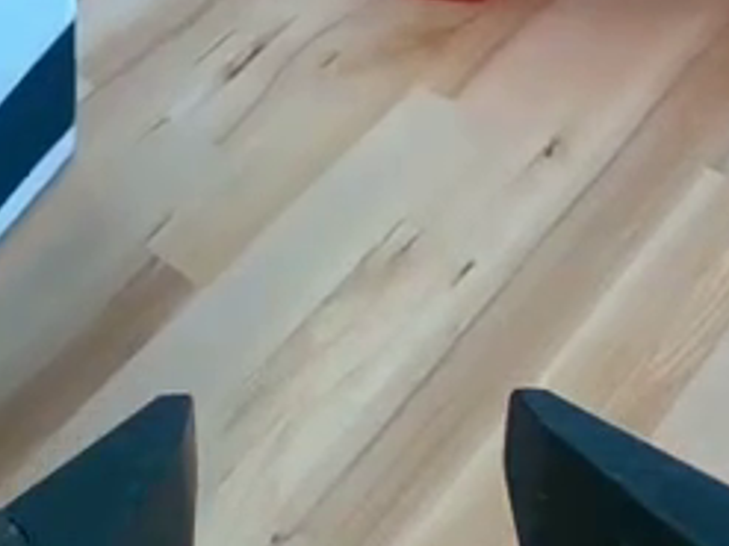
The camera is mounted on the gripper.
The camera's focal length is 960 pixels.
Input: How far from the camera would you say the point at (529, 169) is? [meters] A rough figure will do. Number only.
Output: 0.44
Input: How far from the camera would you say the point at (137, 104) is? [meters] A rough figure will do. Number only.
Output: 0.48
Input: How far from the camera would you say the point at (556, 92) is? [meters] A rough figure will do. Number only.
Output: 0.47
